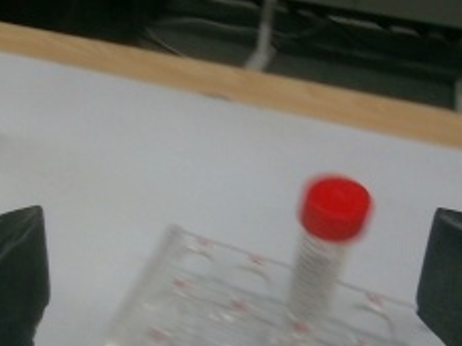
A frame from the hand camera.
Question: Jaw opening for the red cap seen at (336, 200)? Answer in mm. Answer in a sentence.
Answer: A gripper closing on the red cap seen at (336, 200) needs an opening of about 17 mm.

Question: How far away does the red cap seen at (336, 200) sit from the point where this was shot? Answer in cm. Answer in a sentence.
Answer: Measured from the camera, the red cap seen at (336, 200) is 13.2 cm away.

